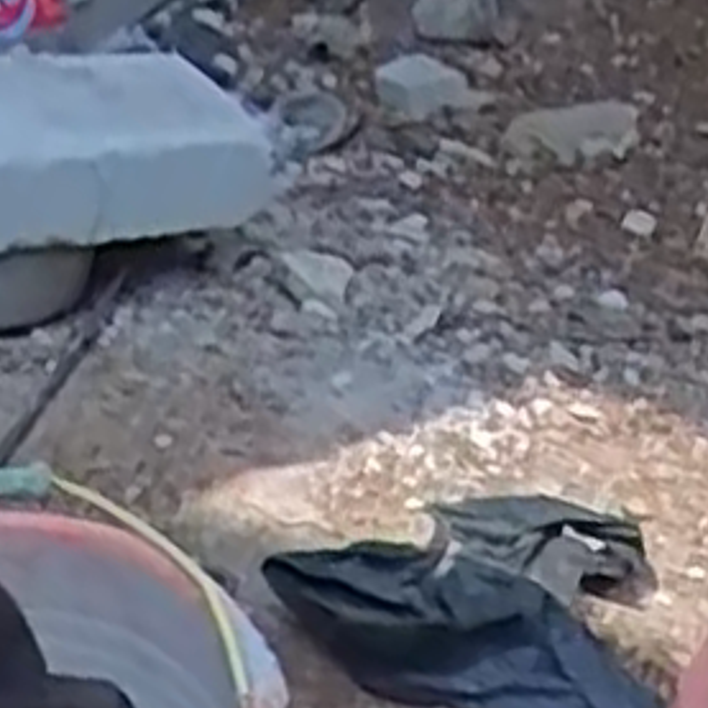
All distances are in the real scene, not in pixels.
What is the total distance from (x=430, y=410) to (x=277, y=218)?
0.909 feet

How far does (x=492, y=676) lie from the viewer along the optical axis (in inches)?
32.56

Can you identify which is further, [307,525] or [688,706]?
[307,525]

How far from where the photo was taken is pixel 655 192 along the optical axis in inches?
53.63

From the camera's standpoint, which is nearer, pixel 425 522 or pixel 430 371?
pixel 425 522

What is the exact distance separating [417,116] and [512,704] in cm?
71.9

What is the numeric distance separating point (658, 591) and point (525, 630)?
10.3cm

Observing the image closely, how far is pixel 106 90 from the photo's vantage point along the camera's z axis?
1.16 m

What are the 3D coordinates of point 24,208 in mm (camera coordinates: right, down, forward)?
(-224, -98, 1078)

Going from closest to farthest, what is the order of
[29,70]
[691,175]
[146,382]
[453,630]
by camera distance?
[453,630]
[146,382]
[29,70]
[691,175]

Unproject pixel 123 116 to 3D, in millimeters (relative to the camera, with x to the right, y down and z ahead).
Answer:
(-162, -167, 1122)

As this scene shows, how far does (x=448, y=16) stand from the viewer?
1.66 metres

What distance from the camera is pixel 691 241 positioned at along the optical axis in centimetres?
127.7

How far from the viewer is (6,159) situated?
42.14 inches

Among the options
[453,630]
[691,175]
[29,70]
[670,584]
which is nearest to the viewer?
[453,630]

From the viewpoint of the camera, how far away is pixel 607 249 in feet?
4.14

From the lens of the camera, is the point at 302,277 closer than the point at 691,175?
Yes

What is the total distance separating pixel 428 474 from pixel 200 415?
0.530 feet

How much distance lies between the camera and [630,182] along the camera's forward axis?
134.8 centimetres

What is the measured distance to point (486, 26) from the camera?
5.185 feet

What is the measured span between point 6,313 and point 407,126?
17.50 inches

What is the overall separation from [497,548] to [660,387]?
250 mm

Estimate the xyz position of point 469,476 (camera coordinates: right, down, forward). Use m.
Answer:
(0.072, 0.077, 0.982)
